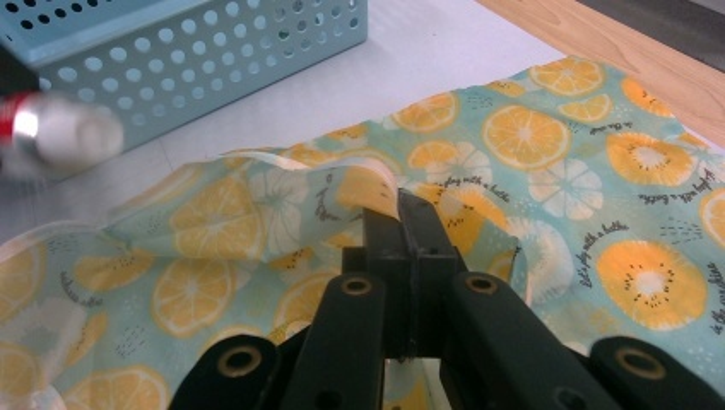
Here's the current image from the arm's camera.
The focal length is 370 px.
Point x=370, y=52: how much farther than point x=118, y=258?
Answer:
8.8 cm
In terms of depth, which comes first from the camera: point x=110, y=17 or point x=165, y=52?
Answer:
point x=165, y=52
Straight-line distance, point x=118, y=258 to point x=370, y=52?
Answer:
23.9 cm
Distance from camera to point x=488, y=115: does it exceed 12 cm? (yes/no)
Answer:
yes
